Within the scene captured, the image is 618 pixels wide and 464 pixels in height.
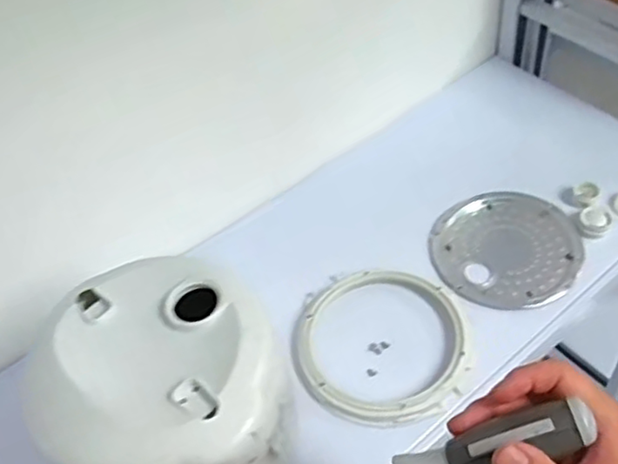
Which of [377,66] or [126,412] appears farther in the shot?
[377,66]

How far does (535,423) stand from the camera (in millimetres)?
344

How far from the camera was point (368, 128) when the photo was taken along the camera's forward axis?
1200 mm

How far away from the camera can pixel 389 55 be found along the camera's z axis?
1119 mm

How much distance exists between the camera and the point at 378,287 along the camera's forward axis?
77.9cm

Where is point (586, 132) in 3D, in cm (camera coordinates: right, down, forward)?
(44.2, -15.9, 101.3)

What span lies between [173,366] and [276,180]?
0.72m

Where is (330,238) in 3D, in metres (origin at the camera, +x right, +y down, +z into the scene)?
(0.043, 0.014, 1.283)

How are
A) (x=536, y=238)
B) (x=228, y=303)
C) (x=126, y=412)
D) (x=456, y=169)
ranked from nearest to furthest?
(x=126, y=412) < (x=228, y=303) < (x=536, y=238) < (x=456, y=169)

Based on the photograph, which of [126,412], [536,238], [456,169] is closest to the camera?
[126,412]

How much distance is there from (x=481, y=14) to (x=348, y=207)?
427mm

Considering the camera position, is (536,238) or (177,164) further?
(177,164)

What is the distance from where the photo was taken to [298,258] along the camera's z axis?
4.217 feet

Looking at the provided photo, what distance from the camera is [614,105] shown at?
1.07 m

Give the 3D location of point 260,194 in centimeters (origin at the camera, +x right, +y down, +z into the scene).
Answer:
(-8.7, -6.8, 119.9)

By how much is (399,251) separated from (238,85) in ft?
1.43

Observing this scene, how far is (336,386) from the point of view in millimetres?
706

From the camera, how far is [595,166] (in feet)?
3.35

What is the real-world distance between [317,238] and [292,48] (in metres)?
0.36

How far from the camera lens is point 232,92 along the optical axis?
44.18 inches

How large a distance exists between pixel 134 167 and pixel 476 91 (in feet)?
1.95

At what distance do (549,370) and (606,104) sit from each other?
87.2cm
